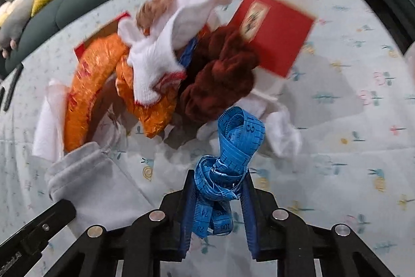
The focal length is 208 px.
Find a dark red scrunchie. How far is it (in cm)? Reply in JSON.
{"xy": [218, 81], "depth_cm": 11.5}
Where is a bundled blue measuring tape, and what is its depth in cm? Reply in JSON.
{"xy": [231, 155], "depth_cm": 10.4}
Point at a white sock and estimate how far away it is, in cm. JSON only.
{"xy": [158, 61], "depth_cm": 11.4}
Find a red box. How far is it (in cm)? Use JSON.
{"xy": [274, 31], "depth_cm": 12.2}
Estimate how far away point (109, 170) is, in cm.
15.2
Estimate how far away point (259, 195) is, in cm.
9.3
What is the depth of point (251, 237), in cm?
7.5
